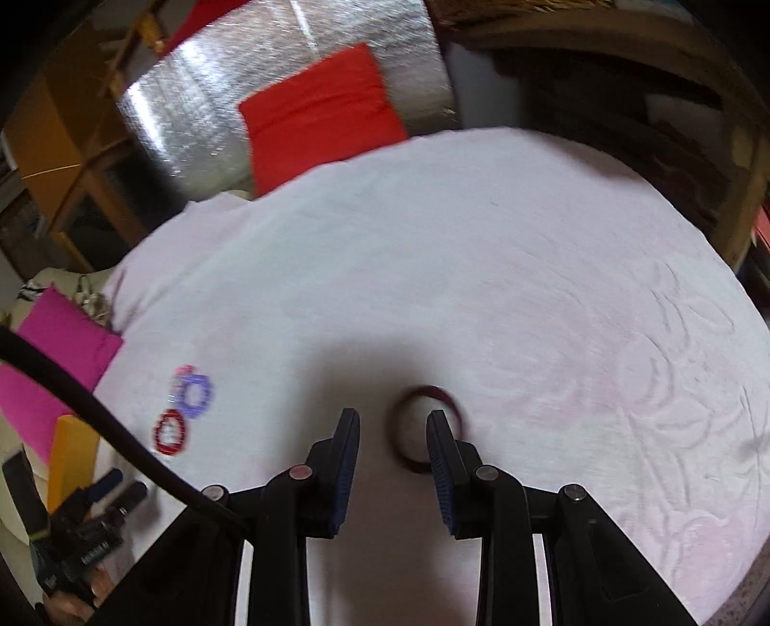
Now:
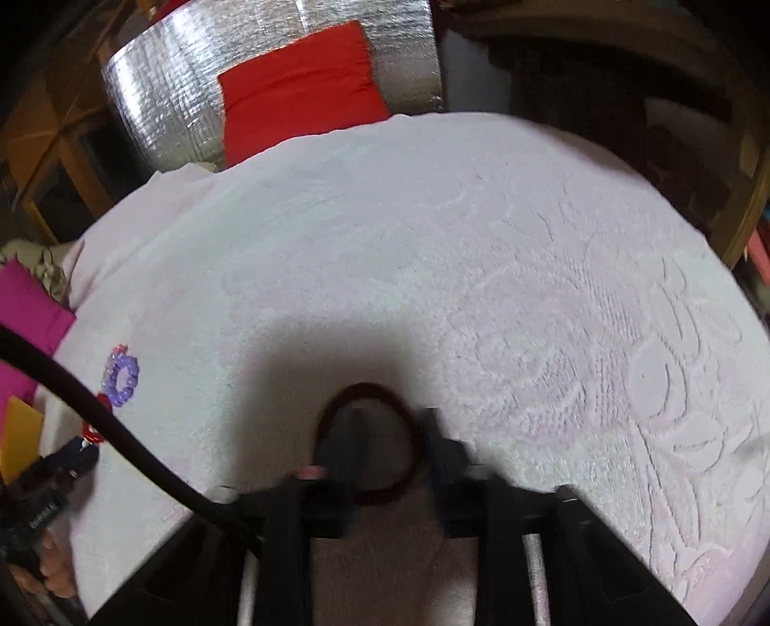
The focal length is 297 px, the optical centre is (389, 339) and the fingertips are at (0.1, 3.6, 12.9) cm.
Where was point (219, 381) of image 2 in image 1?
[295, 392]
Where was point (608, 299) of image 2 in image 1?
[602, 307]
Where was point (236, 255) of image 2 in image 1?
[291, 284]
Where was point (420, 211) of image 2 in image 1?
[449, 238]
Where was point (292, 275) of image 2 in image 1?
[348, 301]
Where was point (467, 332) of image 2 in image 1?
[490, 343]
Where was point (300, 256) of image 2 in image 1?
[352, 284]
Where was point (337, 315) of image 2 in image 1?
[390, 335]
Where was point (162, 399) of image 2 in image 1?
[240, 410]
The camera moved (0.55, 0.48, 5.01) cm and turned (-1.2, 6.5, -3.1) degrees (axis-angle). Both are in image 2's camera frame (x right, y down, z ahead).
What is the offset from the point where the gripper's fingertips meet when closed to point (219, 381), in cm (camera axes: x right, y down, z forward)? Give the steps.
Match in image 1: (295, 392)
Lens distortion: too large to triangulate
Depth by eye ≈ 15.8 cm
Right of the camera ≈ -10.4 cm
Down from the camera ≈ 2.5 cm
Offset = (right, down, depth) - fingertips = (-10.4, 2.5, 15.8) - (0.1, 3.6, 12.9) = (-10.5, -1.1, 2.9) cm
If I closed now, would that point be between the fingertips? no
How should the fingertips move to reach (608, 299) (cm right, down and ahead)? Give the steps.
Match in image 1: (602, 307)
Lens distortion: too large to triangulate
Depth by eye ≈ 14.6 cm
Right of the camera ≈ 13.5 cm
Down from the camera ≈ -2.5 cm
Offset = (right, down, depth) - fingertips = (13.5, -2.5, 14.6) - (0.1, 3.6, 12.9) = (13.4, -6.1, 1.7) cm
If I closed now, would that point be between the fingertips? no
